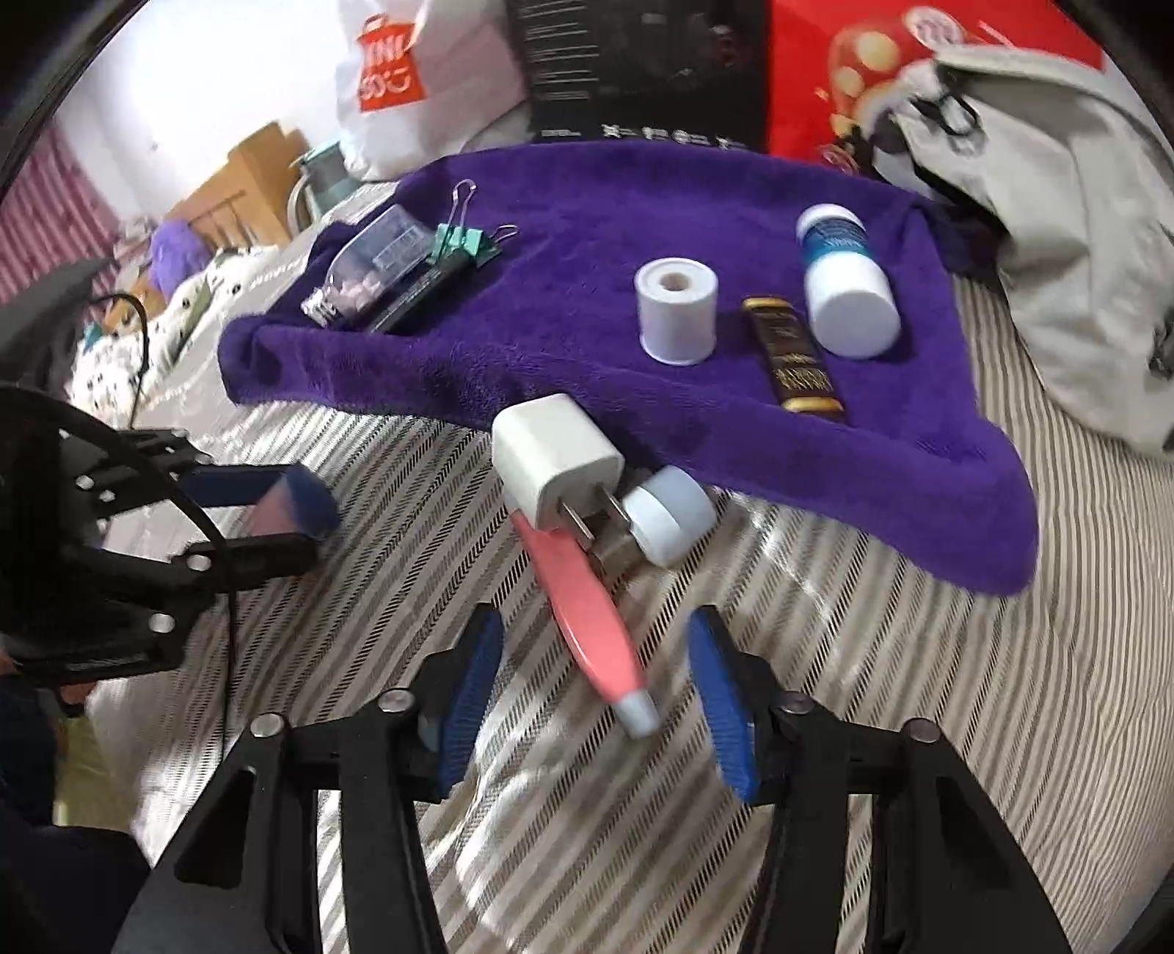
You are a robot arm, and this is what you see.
> Counting objects from the left edge of the photo, would the blue-and-white bottle @ (843,285) be counted before the white charger plug?
no
> Suppose the dark tube @ (793,362) stays put and the white charger plug gets nudged away from it. Seen from the camera, does the white charger plug slide right or left?
left
